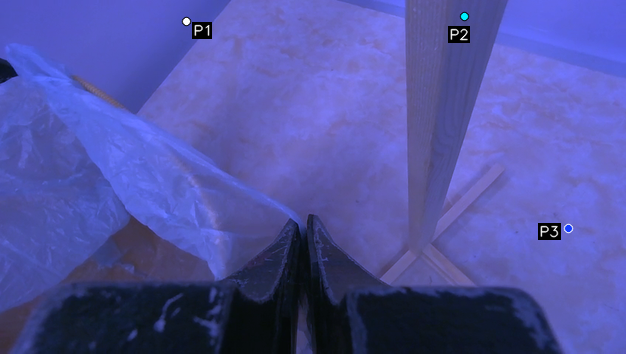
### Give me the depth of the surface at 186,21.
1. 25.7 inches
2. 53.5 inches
1

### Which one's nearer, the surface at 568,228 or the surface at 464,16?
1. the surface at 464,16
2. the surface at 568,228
1

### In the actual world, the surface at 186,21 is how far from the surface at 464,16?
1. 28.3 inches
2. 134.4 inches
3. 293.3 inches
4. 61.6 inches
1

